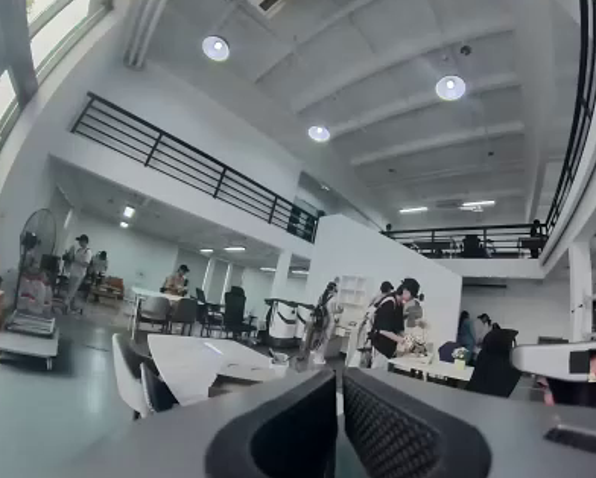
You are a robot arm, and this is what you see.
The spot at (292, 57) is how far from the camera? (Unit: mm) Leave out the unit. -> 4370
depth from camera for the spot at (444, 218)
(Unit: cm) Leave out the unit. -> 765.5
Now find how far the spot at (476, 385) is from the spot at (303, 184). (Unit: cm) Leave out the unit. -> 792.7
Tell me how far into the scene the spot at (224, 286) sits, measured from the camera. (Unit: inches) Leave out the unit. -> 314.3
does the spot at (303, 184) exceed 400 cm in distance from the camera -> Yes
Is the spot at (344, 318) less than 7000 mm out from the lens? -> Yes
